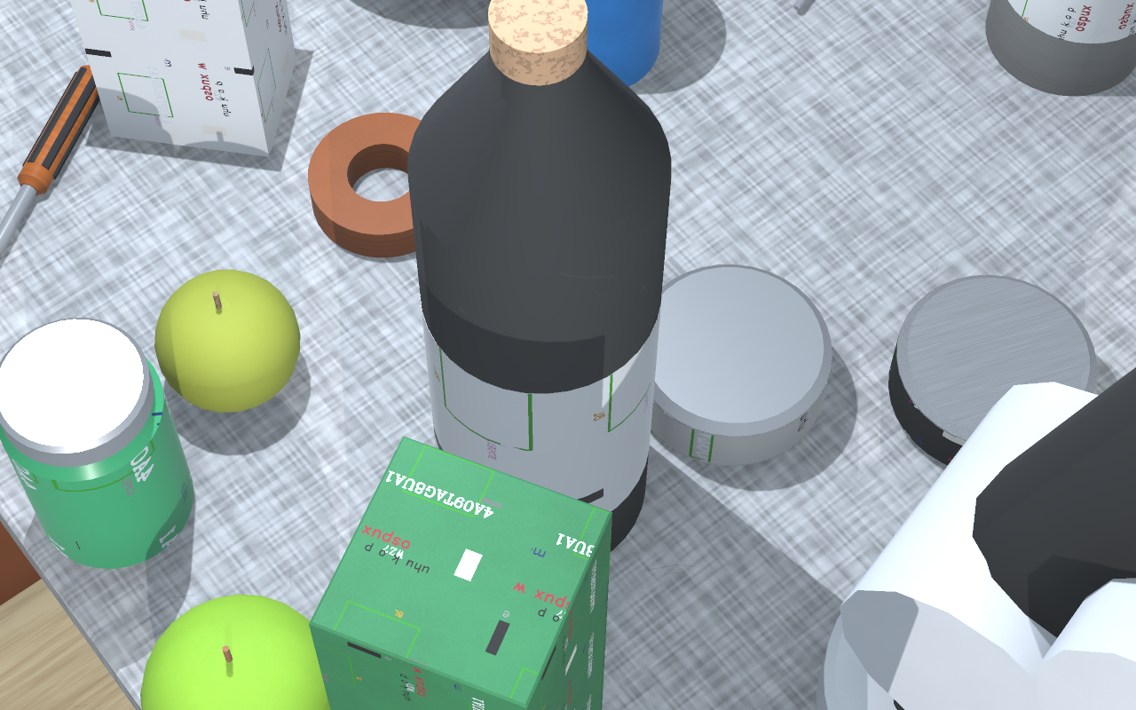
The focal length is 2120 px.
From the viewpoint of this photo, the jar at (94, 443) is 797 millimeters away.
The can at (981, 356) is at a depth of 899 millimeters.
The z-distance from the camera to pixel (113, 118) is 983 millimeters.
Between the jar at (94, 443) and the can at (981, 356), the distance is 368 millimeters.
By my estimate, pixel (1068, 101) is 1010 millimeters from the camera.
